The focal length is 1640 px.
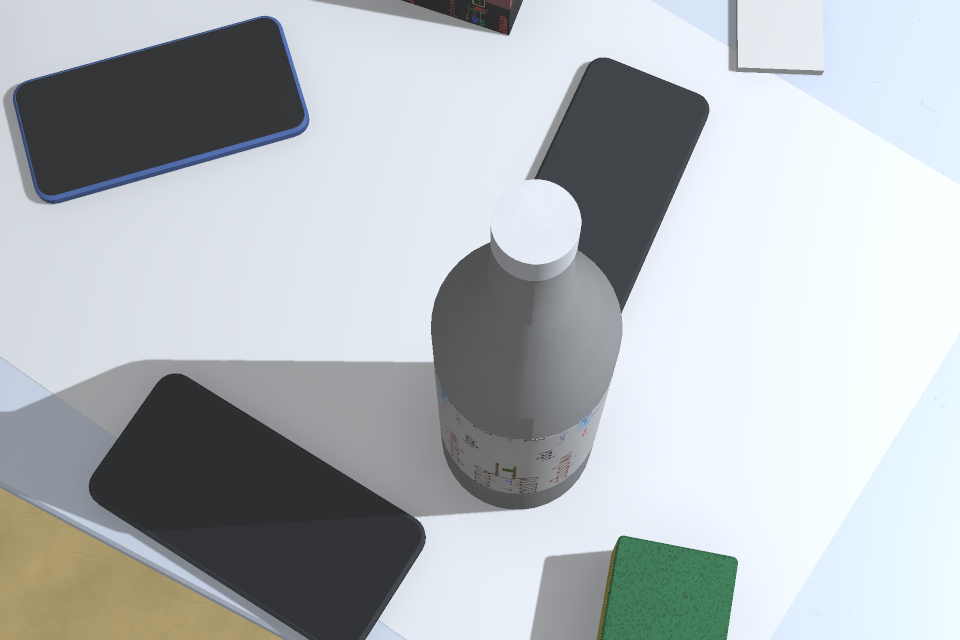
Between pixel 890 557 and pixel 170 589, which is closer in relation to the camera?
pixel 890 557

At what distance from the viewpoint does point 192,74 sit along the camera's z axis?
0.880m

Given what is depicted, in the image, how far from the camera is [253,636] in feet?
5.677

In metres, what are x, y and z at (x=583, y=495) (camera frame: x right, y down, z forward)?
(0.052, 0.087, 0.819)

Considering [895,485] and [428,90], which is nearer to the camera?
[895,485]

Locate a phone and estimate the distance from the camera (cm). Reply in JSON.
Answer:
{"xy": [159, 109], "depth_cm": 87.3}

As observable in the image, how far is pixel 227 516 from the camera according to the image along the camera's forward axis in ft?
2.650

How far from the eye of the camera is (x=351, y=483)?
81.2 centimetres

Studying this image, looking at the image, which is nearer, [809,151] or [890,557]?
[890,557]

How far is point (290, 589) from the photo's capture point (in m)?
0.797

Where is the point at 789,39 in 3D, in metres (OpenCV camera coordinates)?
(0.167, -0.152, 0.888)

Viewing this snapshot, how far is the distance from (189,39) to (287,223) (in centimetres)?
11.7

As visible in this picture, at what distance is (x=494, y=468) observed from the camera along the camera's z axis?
73.5cm

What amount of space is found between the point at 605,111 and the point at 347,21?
151 mm

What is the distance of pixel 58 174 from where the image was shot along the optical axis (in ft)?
2.829

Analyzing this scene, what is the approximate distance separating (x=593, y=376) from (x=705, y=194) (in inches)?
10.18

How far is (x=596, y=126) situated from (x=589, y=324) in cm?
27.3

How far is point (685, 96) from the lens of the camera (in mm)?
875
